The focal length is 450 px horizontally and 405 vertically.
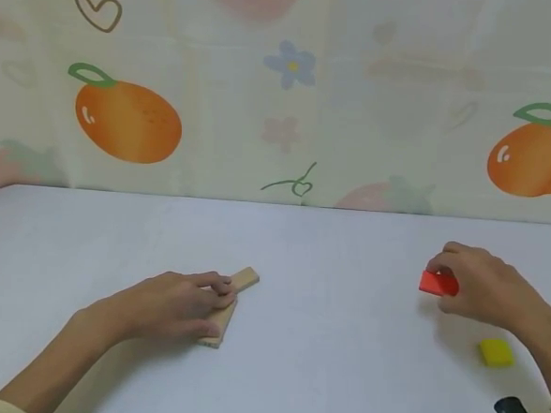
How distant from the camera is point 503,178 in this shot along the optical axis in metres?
0.678

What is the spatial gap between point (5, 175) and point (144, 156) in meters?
0.236

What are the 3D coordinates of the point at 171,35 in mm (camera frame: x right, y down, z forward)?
(-127, -231, 535)

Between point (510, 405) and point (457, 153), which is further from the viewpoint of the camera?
point (457, 153)

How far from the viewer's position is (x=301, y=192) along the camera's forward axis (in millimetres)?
728

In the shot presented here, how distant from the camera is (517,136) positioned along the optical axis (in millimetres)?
623

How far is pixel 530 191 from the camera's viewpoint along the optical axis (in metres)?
0.681

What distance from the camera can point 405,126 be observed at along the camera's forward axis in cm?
61.7

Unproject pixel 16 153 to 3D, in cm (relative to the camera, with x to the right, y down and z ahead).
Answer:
(-40.7, -9.5, 72.9)

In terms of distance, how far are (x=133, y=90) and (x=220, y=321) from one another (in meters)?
0.356

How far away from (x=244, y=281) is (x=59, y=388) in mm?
249

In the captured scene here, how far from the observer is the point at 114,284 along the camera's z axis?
62.1 centimetres

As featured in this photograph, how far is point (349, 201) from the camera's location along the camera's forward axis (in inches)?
29.03

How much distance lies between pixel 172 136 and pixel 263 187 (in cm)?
16.5

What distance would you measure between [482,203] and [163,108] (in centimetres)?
52.8

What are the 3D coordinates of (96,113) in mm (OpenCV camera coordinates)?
(-258, -150, 655)

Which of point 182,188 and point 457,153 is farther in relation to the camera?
point 182,188

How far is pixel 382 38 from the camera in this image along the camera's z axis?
51.3 cm

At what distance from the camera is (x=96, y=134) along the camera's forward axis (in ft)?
2.260

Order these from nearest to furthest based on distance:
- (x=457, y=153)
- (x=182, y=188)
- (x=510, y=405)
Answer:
(x=510, y=405) < (x=457, y=153) < (x=182, y=188)

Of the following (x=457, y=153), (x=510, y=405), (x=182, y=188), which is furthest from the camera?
(x=182, y=188)

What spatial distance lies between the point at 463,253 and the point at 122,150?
51.2 centimetres
